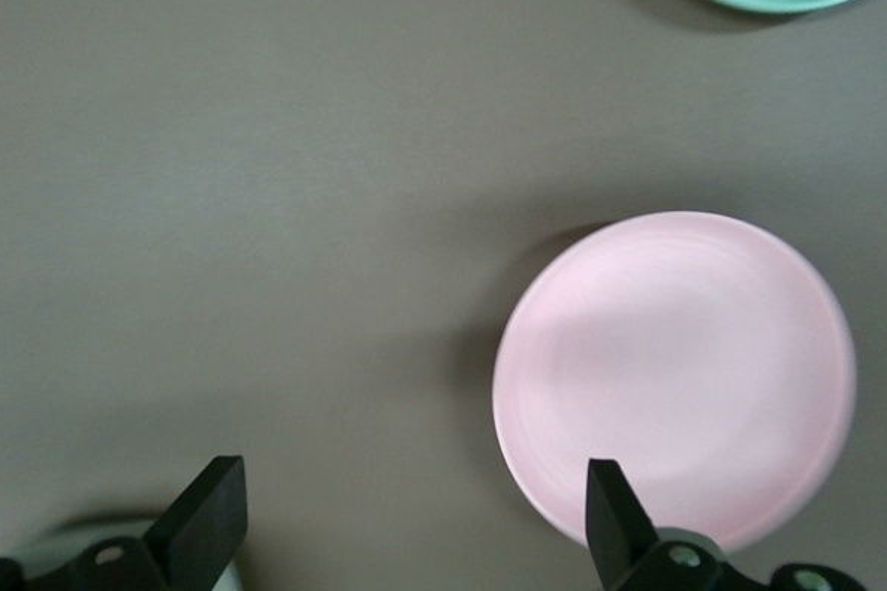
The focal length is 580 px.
The arm's lateral step to align the jaws with the pale pink plate at pixel (675, 374) is 14 centimeters to the right.
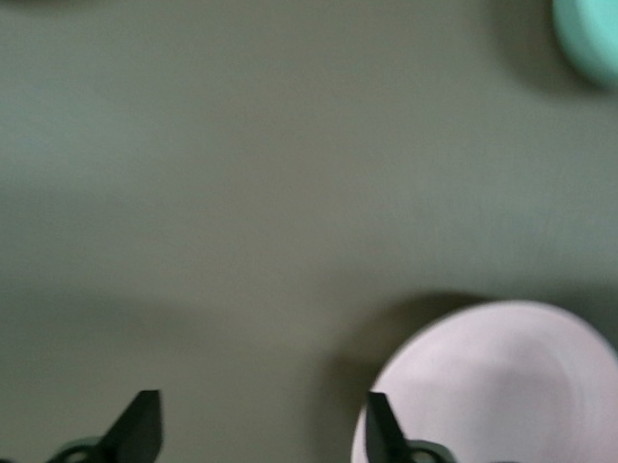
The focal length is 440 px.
The arm's lateral step to align the jaws with the pink plate at pixel (499, 402) is 16 centimeters to the right.
